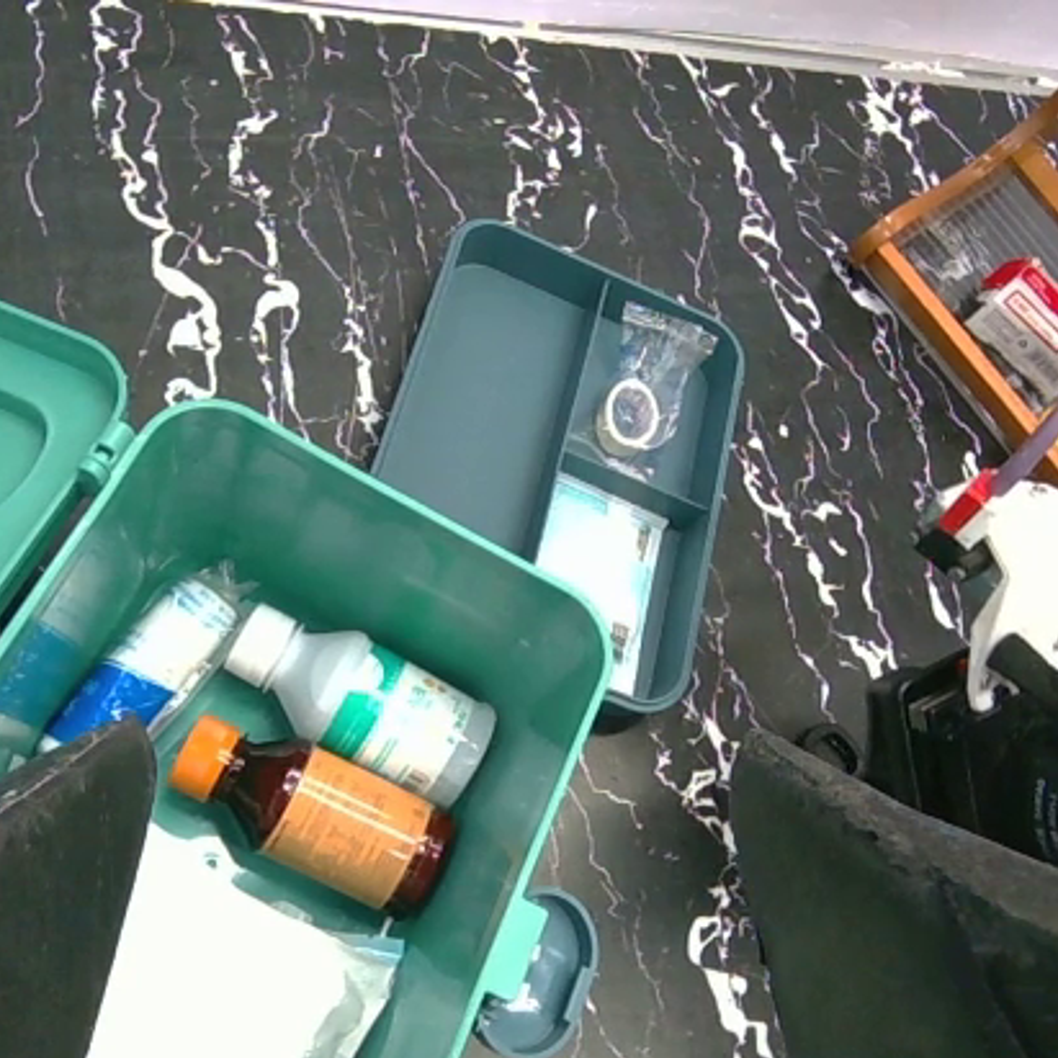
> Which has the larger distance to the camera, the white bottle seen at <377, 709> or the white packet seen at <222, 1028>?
the white bottle
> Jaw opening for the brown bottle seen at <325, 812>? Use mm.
40 millimeters
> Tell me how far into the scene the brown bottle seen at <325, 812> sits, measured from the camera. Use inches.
13.7 inches
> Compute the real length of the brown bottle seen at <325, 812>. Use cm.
10.1 centimeters
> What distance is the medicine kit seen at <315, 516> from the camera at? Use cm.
33.3 centimeters
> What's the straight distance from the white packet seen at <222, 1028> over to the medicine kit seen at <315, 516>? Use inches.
6.3 inches
